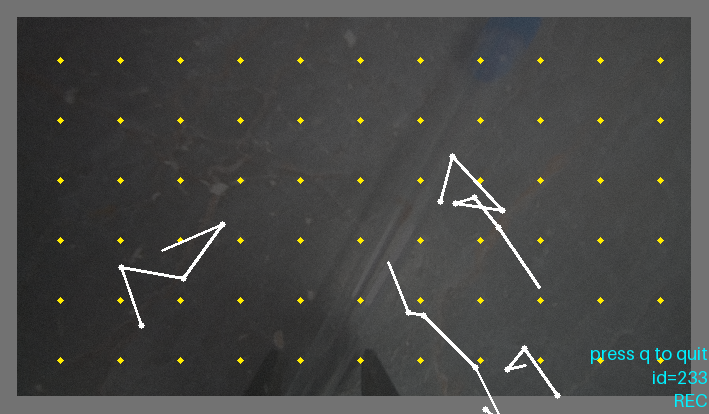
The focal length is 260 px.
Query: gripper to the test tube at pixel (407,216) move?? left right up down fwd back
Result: Right 3 cm; up 4 cm; forward 3 cm.
